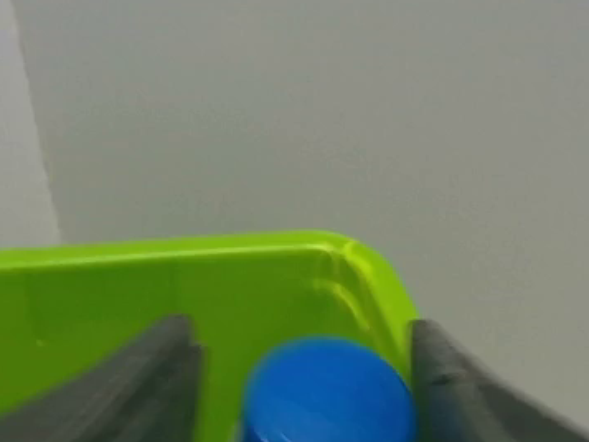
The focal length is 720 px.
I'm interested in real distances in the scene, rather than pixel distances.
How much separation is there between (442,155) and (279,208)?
126 mm

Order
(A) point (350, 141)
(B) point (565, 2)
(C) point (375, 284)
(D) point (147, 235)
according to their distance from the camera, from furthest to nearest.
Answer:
(D) point (147, 235) > (A) point (350, 141) > (B) point (565, 2) > (C) point (375, 284)

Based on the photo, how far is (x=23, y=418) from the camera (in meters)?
0.09

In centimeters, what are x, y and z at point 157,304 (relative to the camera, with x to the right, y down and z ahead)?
(-7.2, 4.5, 38.2)

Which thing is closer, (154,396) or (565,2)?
(154,396)

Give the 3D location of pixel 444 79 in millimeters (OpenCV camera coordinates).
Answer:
(94, -87, 444)

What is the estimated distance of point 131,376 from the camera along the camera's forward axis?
0.344 feet

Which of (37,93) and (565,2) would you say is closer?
(565,2)

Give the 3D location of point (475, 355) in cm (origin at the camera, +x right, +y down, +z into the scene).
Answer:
(14.2, 10.5, 54.8)

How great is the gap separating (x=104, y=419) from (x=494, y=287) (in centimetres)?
45.6

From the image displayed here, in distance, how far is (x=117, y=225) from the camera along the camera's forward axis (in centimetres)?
56.9

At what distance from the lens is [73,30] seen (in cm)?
48.8

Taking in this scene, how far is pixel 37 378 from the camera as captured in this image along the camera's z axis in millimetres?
387

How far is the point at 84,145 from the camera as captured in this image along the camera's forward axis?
53.7 centimetres

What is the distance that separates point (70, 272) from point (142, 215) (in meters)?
0.19

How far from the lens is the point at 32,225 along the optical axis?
0.55 metres

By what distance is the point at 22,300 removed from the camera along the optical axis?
368 mm

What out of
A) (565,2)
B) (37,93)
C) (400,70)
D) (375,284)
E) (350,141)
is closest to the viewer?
(375,284)

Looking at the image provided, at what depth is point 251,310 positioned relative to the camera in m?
0.39

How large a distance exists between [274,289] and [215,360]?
0.179 feet

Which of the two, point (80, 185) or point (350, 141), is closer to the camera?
point (350, 141)

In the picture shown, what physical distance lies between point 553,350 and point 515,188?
0.14 metres

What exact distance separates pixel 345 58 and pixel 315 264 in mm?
143
